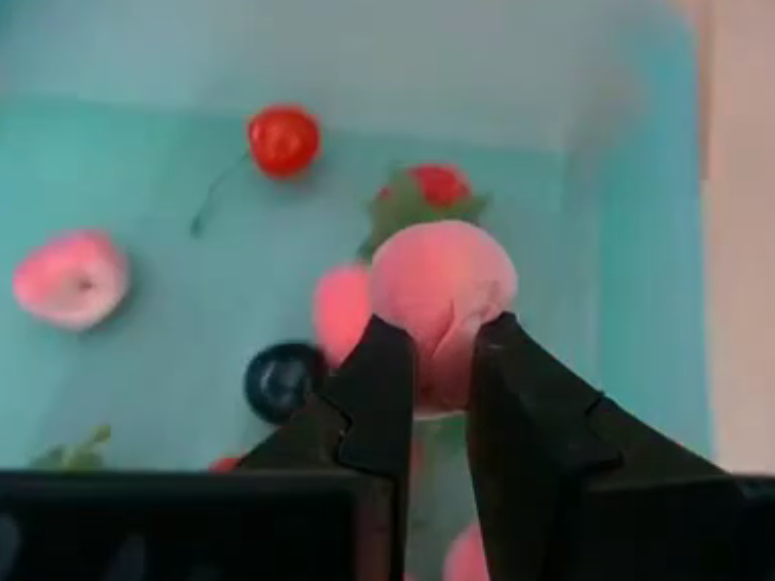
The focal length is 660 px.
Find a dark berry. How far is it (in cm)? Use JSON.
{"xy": [279, 381], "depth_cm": 18.2}
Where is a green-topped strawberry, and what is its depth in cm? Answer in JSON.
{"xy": [430, 185], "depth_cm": 19.8}
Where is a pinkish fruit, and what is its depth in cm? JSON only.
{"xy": [442, 287], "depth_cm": 9.9}
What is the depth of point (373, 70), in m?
0.224
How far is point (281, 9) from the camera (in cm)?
21.3
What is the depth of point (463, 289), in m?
0.099
